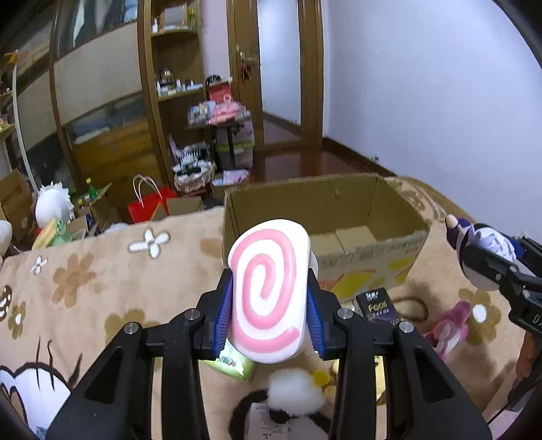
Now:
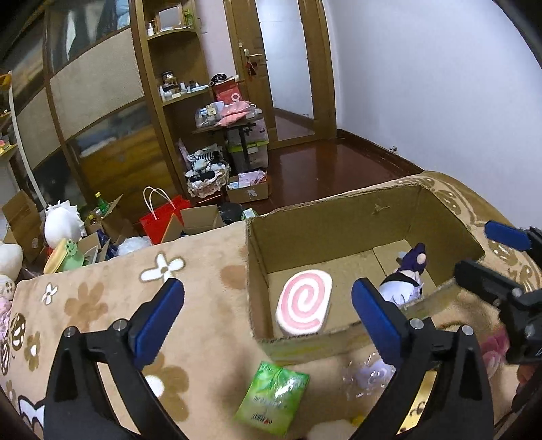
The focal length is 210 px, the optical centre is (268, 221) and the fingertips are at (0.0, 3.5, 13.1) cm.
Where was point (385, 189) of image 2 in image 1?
[345, 177]
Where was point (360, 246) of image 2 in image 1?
[323, 228]
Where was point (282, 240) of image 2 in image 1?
[254, 214]
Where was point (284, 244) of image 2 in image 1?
[256, 218]
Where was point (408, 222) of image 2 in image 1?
[367, 209]
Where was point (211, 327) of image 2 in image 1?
[188, 286]
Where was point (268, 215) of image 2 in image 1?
[245, 190]
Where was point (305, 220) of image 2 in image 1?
[275, 199]
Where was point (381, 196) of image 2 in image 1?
[340, 182]
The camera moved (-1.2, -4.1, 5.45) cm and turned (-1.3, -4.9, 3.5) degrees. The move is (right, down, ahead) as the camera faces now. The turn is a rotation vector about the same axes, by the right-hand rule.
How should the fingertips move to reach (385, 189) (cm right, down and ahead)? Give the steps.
Same point in image 1: (345, 177)
Lens distortion: too large to triangulate
Estimated depth ≈ 23.0 cm
Right of the camera ≈ 14.7 cm
Down from the camera ≈ -4.0 cm
Offset = (right, down, depth) − fingertips = (14.7, -4.0, 23.0) − (0.0, 3.5, 13.1) = (14.7, -7.5, 9.9) cm
Between the fingers? no
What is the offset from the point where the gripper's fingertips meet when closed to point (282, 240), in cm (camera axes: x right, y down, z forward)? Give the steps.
Same point in image 1: (254, 214)
Lens distortion: small
With the camera's turn undone = (254, 214) rotated by (1.3, 4.9, -3.5) degrees = (271, 210)
Parallax in y = 210 − 240 = -30 px
Pixels from centre = 210 − 221 = -11 px
Depth = (focal length × move down − pixels from centre × move ahead) ÷ parallax = (210 × (-4.1) − (-11) × 5.45) ÷ (-30) = (-861 − (-59.95)) ÷ (-30) = -801.05 ÷ (-30) = 26.7 cm
Right of the camera = (x − centre x) × depth ÷ focal length = (282 − 268) × 26.7 ÷ 210 = 1.8 cm
Down from the camera = (y − centre y) × depth ÷ focal length = (240 − 221) × 26.7 ÷ 210 = 2.4 cm
Offset = (right, down, depth) − fingertips = (1.8, 2.4, 26.7) − (0.0, 3.5, 13.1) = (1.8, -1.1, 13.6) cm
Between the fingers? no
